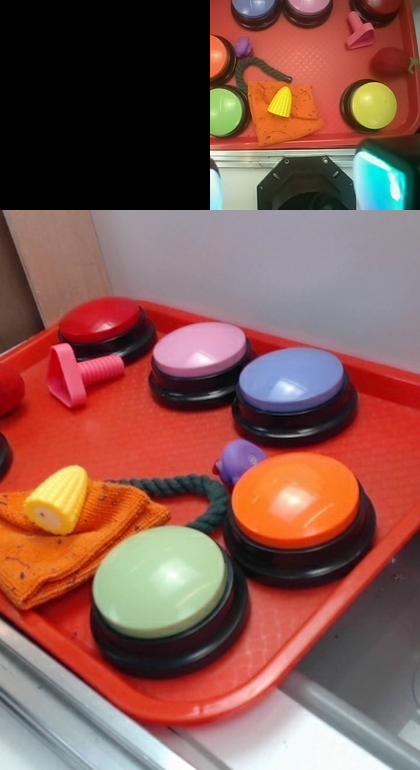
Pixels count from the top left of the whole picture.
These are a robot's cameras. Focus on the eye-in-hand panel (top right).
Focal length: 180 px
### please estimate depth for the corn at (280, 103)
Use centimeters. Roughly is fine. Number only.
24

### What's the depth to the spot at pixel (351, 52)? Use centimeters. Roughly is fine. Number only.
31

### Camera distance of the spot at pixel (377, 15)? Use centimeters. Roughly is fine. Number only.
30

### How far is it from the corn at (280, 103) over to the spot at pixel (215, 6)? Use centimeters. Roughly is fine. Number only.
21

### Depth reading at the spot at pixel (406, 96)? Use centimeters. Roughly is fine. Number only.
32

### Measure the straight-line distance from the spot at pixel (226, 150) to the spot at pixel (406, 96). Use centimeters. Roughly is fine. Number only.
32

